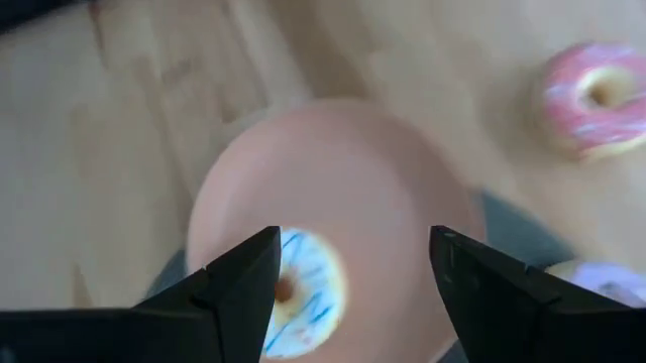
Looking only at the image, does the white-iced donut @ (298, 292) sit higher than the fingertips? No.
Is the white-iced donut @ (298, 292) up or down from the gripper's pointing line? Down.
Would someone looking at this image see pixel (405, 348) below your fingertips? Yes.
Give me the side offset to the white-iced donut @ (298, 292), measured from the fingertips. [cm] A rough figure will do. 3cm to the left.
